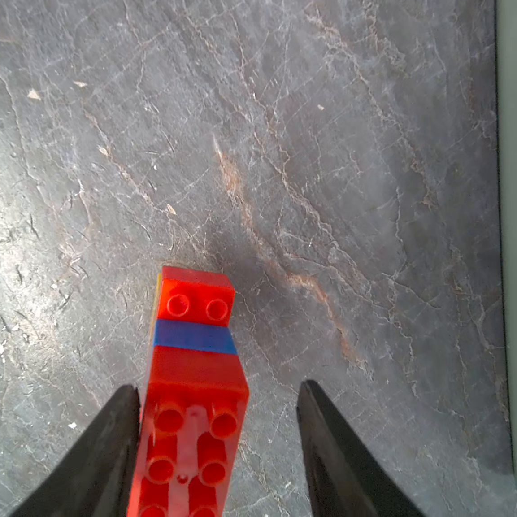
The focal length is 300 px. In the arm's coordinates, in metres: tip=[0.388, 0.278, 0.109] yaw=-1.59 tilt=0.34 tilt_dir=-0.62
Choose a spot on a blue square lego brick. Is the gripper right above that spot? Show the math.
Blue square lego brick: at (180, 334)
Where the gripper would land: (218, 411)
Offset right in the image ≈ -0.010 m
Offset up in the image ≈ 0.014 m
Image right, in the arm's axes = (cos(yaw), sin(yaw)) = (cos(-1.59), sin(-1.59)) = (-0.019, -1.000)
Image up, in the arm's axes = (-sin(yaw), cos(yaw)) = (1.000, -0.019)
Move = offset right × image right + offset up × image up = -0.010 × (-0.019, -1.000) + 0.014 × (1.000, -0.019) = (0.014, 0.010) m
New position = tip + move = (0.388, 0.278) + (0.014, 0.010) = (0.402, 0.288) m
Length of the move = √(0.014² + 0.010²) = 0.017 m
Lined up (within 0.02 m)? 0.017 < 0.02, so yes
